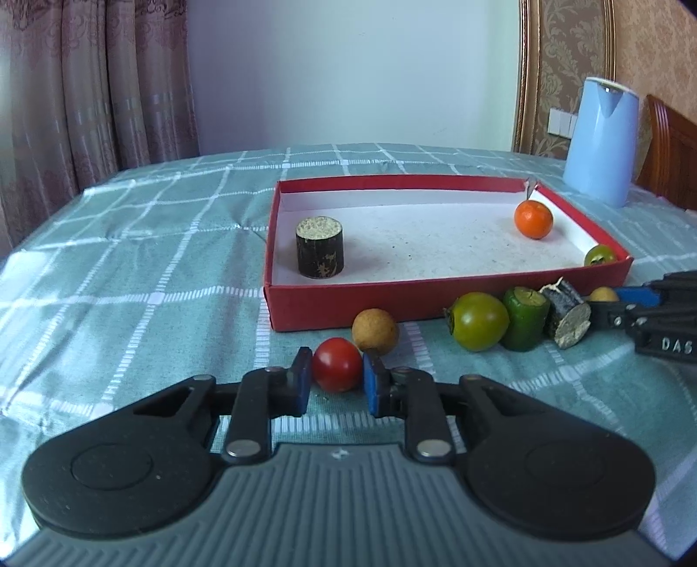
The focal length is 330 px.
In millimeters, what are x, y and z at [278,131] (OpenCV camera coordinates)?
(-236, -561, 1152)

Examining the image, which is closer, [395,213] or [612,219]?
[395,213]

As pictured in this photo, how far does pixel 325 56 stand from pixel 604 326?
3.852 ft

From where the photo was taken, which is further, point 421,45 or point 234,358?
point 421,45

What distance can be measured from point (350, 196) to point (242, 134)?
103.9 centimetres

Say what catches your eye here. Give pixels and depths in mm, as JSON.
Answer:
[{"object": "green checked cloth", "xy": [131, 262], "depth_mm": 262}, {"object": "small red tomato", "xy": [338, 364], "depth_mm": 142}]

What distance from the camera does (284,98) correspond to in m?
1.077

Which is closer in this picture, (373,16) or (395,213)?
(395,213)

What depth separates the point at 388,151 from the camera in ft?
1.918

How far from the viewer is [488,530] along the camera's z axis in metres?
0.037

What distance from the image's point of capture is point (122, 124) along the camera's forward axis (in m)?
0.758

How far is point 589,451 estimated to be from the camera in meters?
0.047

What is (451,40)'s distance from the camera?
866 mm

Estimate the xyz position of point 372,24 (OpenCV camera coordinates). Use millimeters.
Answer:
(113, -881, 880)

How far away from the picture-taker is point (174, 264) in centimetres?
25.8

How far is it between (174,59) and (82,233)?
1069 mm

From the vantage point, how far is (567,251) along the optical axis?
0.278 m

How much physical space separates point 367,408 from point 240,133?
1270 millimetres
